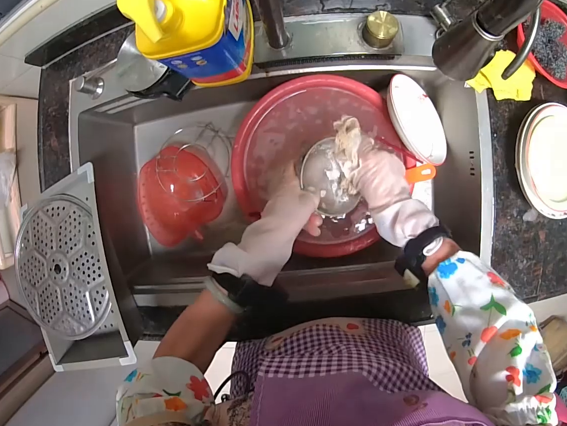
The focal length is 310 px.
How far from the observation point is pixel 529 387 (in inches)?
6.91

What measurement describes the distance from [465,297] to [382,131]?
345mm

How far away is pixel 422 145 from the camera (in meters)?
0.527

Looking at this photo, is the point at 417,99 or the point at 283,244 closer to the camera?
the point at 283,244

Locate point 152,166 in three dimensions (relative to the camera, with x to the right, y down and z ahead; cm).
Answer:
(-29.1, -10.5, 63.1)

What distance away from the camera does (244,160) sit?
0.555m

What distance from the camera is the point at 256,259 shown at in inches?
13.91

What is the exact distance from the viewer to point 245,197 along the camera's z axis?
0.542 metres

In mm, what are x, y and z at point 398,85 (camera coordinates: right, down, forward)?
(210, -247, 518)

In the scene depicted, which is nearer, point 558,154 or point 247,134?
point 558,154

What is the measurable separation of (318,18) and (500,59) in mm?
296

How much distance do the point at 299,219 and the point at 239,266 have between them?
0.310ft

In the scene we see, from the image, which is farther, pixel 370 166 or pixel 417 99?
pixel 417 99

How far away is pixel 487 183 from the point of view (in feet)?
1.360

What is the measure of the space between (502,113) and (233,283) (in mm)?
483

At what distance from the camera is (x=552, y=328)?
1.019m

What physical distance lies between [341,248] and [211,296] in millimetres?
277

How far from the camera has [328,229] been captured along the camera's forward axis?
55.2 centimetres

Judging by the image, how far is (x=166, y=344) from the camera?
0.332 meters

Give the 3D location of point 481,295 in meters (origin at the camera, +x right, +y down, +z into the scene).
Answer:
(0.212, 0.087, 0.271)

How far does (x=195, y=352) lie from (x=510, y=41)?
0.680 metres
